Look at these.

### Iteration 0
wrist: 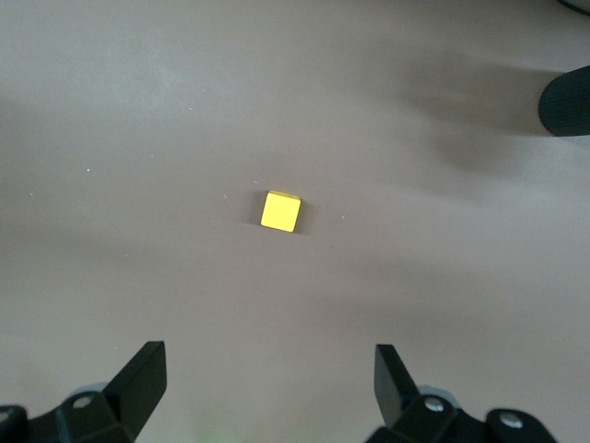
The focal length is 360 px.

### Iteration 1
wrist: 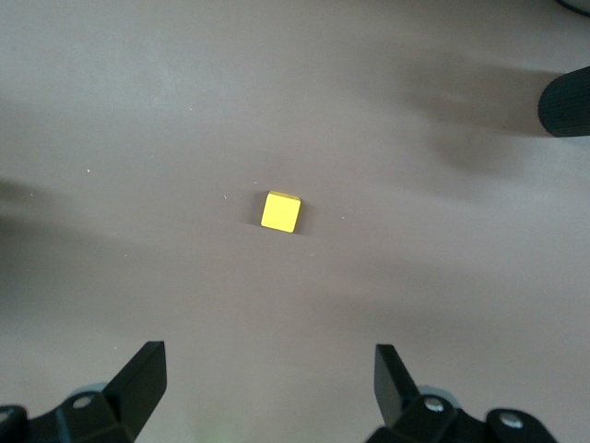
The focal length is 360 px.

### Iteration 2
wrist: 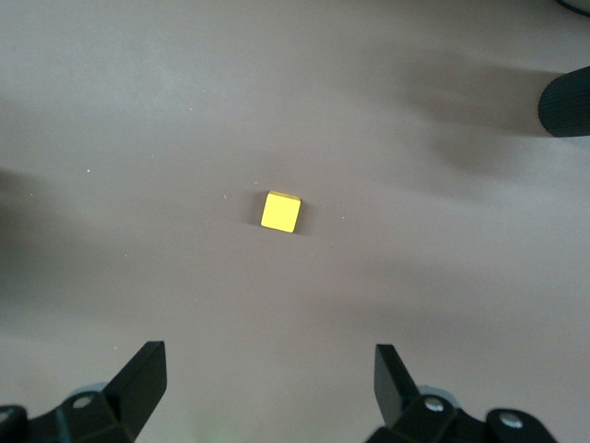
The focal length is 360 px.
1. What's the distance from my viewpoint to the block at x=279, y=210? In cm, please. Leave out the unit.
53.1
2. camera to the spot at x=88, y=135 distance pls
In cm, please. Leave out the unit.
55.5
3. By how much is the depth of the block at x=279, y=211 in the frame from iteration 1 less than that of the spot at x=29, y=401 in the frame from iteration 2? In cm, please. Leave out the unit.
11.0
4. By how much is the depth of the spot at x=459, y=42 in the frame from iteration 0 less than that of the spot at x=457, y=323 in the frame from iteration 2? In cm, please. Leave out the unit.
8.7
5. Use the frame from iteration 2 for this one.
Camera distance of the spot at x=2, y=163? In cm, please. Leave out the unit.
56.2
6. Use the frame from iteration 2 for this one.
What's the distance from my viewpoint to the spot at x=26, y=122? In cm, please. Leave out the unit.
55.0
